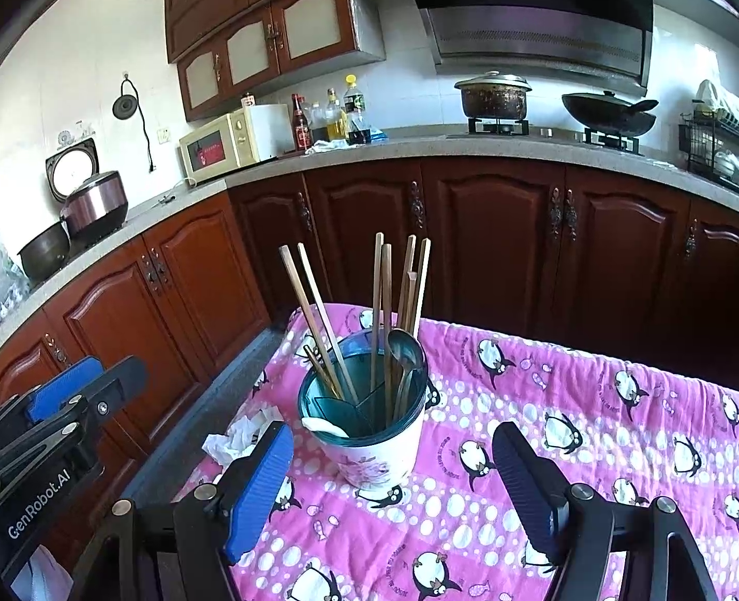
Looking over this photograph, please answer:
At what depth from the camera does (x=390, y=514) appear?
10.71 inches

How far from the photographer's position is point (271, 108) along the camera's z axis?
4.239 ft

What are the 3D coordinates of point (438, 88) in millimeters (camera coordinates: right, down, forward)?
(279, -942, 1153)

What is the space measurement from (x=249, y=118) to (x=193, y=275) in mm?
728

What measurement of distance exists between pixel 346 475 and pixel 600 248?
86.6 cm

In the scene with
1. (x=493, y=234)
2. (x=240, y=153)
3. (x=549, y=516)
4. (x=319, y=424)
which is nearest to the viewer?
(x=549, y=516)

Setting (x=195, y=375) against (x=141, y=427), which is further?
(x=195, y=375)

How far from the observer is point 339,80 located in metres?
1.293

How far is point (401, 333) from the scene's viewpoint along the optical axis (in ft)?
0.890

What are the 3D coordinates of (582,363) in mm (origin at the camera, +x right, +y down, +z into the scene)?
(269, 72, 332)

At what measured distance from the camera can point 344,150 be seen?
900 mm

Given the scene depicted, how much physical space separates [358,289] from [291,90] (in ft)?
3.847

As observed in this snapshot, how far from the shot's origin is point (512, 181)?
76.1 centimetres

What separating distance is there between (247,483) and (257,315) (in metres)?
1.439

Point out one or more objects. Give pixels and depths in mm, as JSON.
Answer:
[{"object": "tabletop", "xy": [618, 416], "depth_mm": 285}, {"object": "utensil holder", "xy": [370, 442], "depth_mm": 236}, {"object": "metal spoon", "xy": [404, 352], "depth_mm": 278}, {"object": "white spoon", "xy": [326, 425], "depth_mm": 247}]

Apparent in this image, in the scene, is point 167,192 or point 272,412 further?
point 167,192

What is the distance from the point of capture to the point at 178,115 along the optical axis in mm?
1339

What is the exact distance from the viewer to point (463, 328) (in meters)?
0.432
